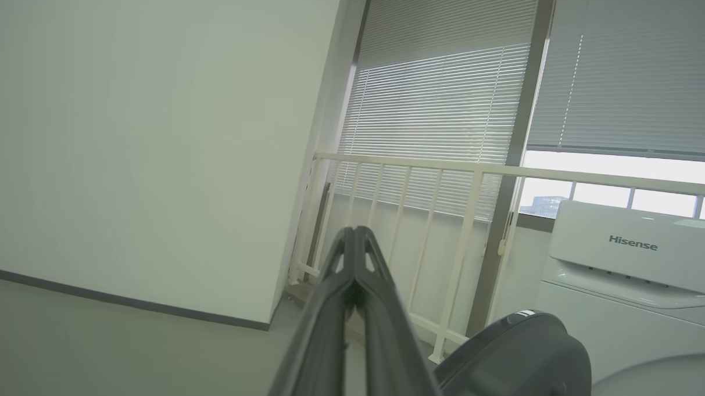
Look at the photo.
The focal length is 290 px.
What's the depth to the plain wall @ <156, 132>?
58.5 in
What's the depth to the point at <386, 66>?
79.0 in
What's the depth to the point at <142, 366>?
39.4 in
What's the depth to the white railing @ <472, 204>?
56.5 in
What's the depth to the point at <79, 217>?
55.4 in
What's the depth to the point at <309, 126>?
65.9 in
